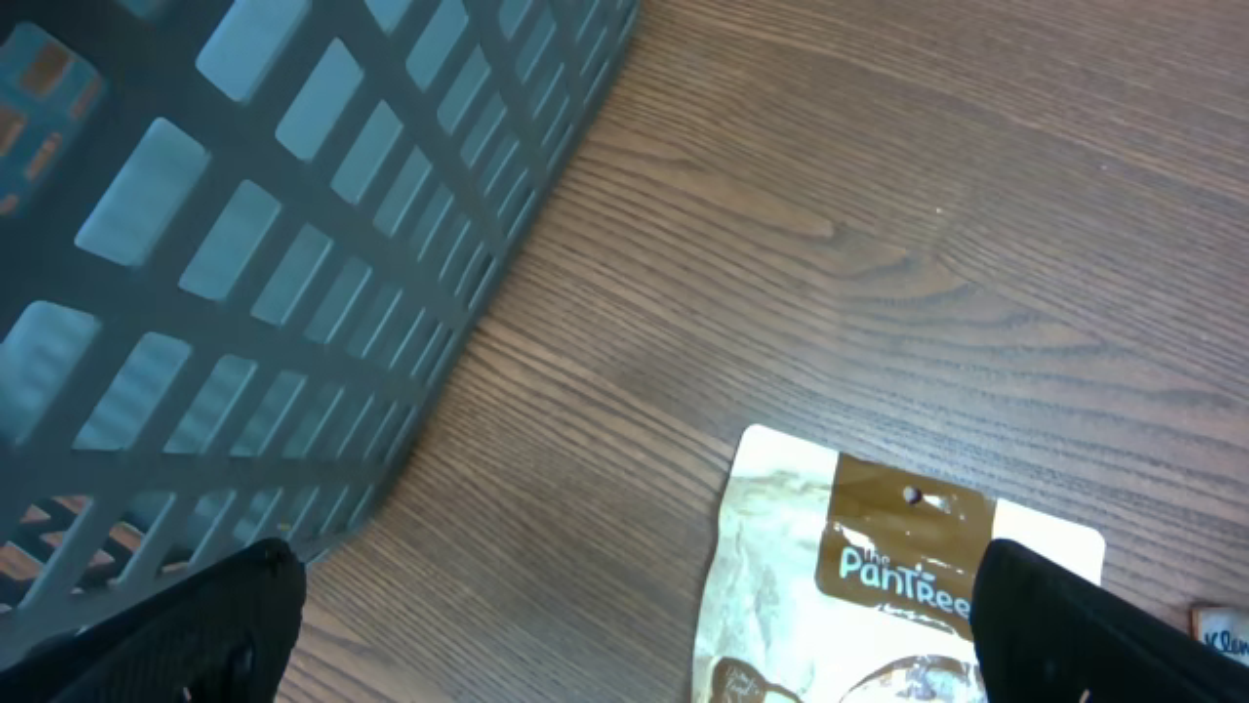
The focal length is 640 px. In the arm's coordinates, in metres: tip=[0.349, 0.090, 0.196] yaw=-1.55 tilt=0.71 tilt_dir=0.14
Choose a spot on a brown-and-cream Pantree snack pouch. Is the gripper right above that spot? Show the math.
Brown-and-cream Pantree snack pouch: at (855, 537)
Spot straight below the gripper: (667, 537)
Error right in the picture ≈ 0.079 m
Error up in the picture ≈ 0.001 m
Picture right, in the arm's axes = (cos(yaw), sin(yaw)) = (cos(-1.55), sin(-1.55)) = (0.021, -1.000)
Picture up, in the arm's axes = (-sin(yaw), cos(yaw)) = (1.000, 0.021)
Move = error right * picture right + error up * picture up = 0.079 * (0.021, -1.000) + 0.001 * (1.000, 0.021) = (0.003, -0.079) m
Goal = tip + move = (0.349, 0.090) + (0.003, -0.079) = (0.352, 0.011) m
Length of the move = sqrt(0.003^2 + (-0.079)^2) = 0.079 m
Lined up (within 0.02 m)? 0.079 >= 0.02, so no
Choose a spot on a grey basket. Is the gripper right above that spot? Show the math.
Grey basket: at (283, 159)
Spot straight below the gripper: (667, 537)
Error right in the picture ≈ -0.078 m
Error up in the picture ≈ 0.084 m
Picture right, in the arm's axes = (cos(yaw), sin(yaw)) = (cos(-1.55), sin(-1.55)) = (0.021, -1.000)
Picture up, in the arm's axes = (-sin(yaw), cos(yaw)) = (1.000, 0.021)
Move = error right * picture right + error up * picture up = -0.078 * (0.021, -1.000) + 0.084 * (1.000, 0.021) = (0.082, 0.080) m
Goal = tip + move = (0.349, 0.090) + (0.082, 0.080) = (0.431, 0.170) m
Length of the move = sqrt(0.082^2 + 0.080^2) = 0.115 m
Lined up (within 0.02 m)? 0.115 >= 0.02, so no
